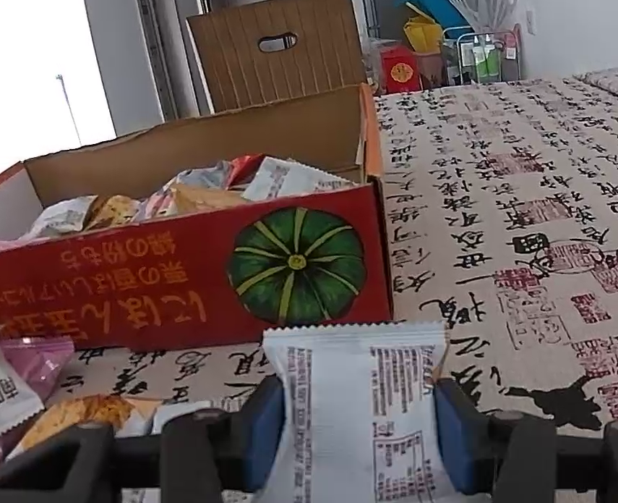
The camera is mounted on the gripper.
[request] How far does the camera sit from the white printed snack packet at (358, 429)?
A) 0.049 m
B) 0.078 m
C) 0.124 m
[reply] C
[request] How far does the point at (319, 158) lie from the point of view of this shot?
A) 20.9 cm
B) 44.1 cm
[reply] B
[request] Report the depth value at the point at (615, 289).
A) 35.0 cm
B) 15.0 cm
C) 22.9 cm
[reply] C
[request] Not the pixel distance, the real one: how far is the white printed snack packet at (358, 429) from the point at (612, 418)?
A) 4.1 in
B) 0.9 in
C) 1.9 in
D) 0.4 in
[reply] A
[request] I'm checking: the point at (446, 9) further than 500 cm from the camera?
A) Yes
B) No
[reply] B
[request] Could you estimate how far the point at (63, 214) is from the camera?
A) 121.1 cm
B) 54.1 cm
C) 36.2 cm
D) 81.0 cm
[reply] C
